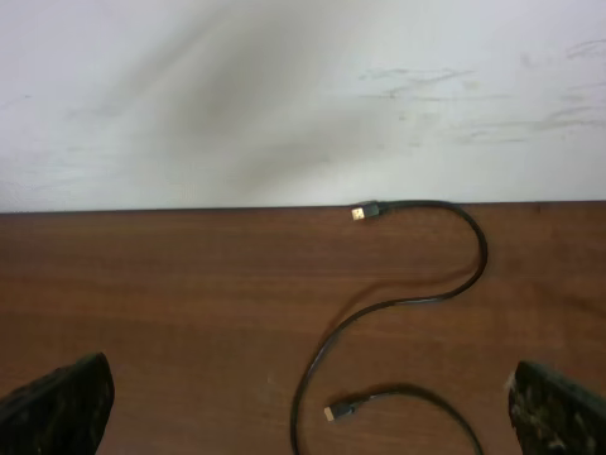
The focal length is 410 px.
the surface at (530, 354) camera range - 14.5 in.
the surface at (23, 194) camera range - 23.2 in.
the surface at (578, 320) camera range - 14.5 in.
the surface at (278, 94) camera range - 12.6 in.
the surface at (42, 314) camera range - 22.2 in.
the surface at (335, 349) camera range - 16.7 in.
